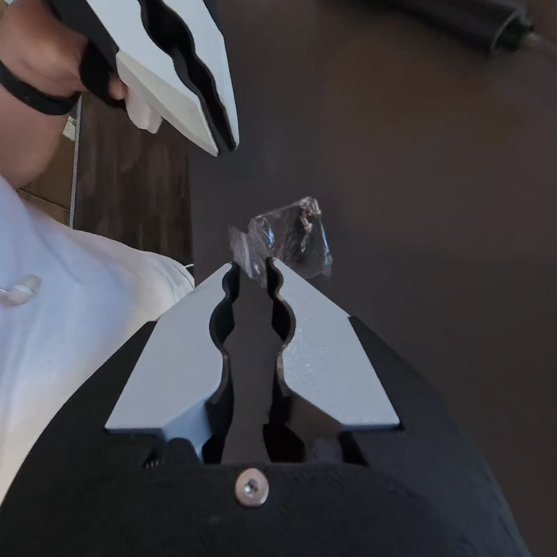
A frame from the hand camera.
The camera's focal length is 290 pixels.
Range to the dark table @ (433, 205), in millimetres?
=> about 137 millimetres
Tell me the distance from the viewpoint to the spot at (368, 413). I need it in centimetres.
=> about 6.7 centimetres
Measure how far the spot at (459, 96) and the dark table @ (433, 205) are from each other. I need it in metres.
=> about 0.054 metres
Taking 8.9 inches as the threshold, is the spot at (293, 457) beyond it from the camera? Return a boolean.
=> false
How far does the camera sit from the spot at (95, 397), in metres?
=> about 0.066 metres
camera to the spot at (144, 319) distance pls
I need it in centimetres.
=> about 23.3 centimetres
